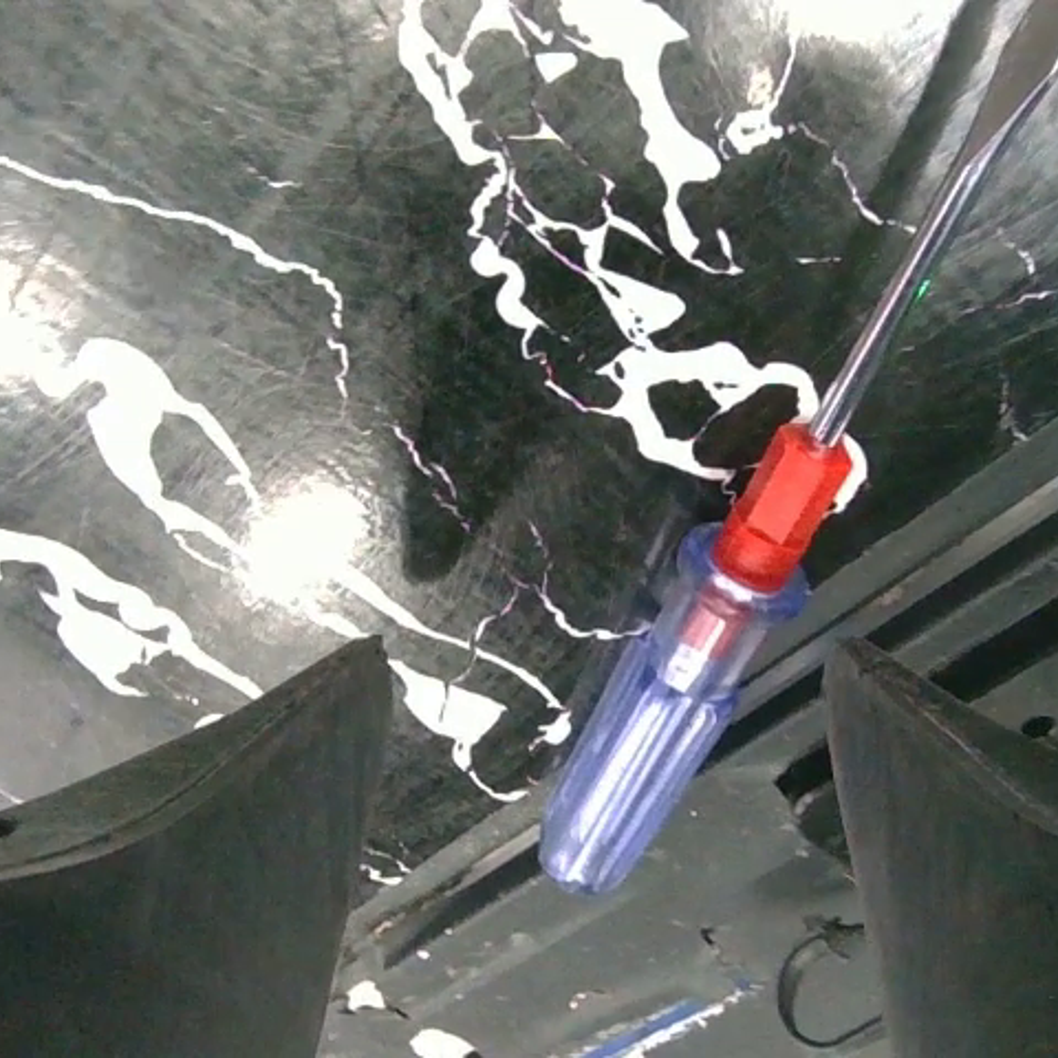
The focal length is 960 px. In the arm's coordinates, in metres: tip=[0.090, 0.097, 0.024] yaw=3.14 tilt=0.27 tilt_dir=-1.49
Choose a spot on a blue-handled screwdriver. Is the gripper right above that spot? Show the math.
Blue-handled screwdriver: at (737, 594)
Going straight down, the gripper lands at: (573, 593)
Gap right in the image ≈ 0.025 m
Gap up in the image ≈ 0.013 m
Image right, in the arm's axes = (cos(yaw), sin(yaw)) = (cos(3.14), sin(3.14)) = (-1.000, 0.002)
Image up, in the arm's axes = (-sin(yaw), cos(yaw)) = (-0.002, -1.000)
Move = gap right * image right + gap up * image up = 0.025 * (-1.000, 0.002) + 0.013 * (-0.002, -1.000) = (-0.025, -0.013) m
Target = tip + move = (0.090, 0.097) + (-0.025, -0.013) = (0.065, 0.084) m
Length of the move = sqrt((-0.025)^2 + (-0.013)^2) = 0.028 m
Lined up (within 0.02 m)? 0.028 >= 0.02, so no
